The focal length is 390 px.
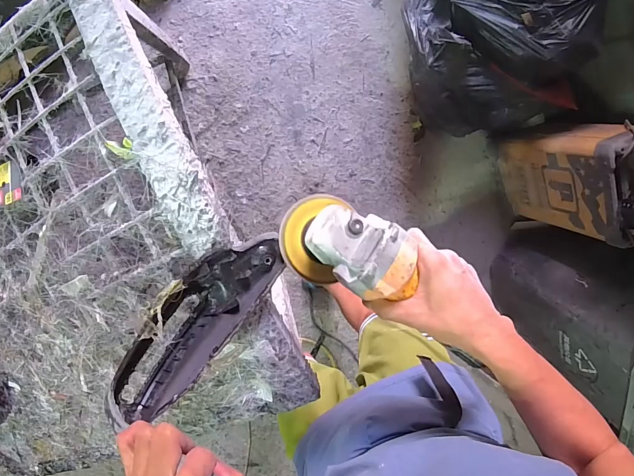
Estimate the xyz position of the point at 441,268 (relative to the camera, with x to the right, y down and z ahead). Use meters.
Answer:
(0.115, 0.027, 0.341)

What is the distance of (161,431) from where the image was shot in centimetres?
20.8

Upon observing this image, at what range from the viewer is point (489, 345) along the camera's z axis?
31.3 centimetres

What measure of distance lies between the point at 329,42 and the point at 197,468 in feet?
4.141

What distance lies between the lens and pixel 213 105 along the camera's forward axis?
1.143m

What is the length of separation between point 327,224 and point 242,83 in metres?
0.952

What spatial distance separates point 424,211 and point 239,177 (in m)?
0.667

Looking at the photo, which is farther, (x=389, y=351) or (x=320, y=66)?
(x=320, y=66)

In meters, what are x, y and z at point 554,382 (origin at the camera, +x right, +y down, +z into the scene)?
(0.224, 0.133, 0.293)

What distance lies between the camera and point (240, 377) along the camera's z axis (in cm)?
44.2

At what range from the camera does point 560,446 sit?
28.1cm

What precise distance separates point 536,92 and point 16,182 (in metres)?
1.271

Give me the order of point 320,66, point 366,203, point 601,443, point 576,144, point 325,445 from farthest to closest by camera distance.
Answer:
point 366,203, point 320,66, point 576,144, point 325,445, point 601,443

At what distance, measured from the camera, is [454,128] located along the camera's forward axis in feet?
4.083

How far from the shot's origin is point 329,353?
1401mm

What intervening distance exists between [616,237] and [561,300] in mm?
265

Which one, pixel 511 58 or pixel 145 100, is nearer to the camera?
pixel 145 100

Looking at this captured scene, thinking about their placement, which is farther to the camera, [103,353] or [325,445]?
[325,445]

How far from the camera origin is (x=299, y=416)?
2.088 ft

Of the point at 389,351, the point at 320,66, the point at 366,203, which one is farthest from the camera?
the point at 366,203

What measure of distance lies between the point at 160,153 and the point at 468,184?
4.123ft

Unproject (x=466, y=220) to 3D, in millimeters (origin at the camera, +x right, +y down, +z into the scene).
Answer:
(578, -72, 1416)

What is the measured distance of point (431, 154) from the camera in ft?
4.350
